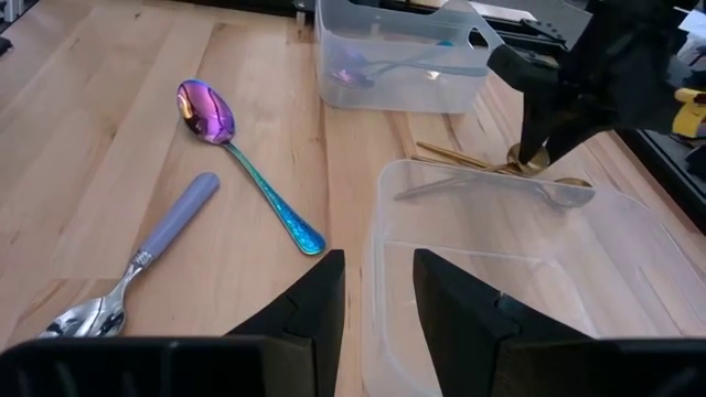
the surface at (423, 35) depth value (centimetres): 48.3
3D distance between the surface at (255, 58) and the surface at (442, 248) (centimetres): 30.8
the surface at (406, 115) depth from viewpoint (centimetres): 40.5
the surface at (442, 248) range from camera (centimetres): 29.2
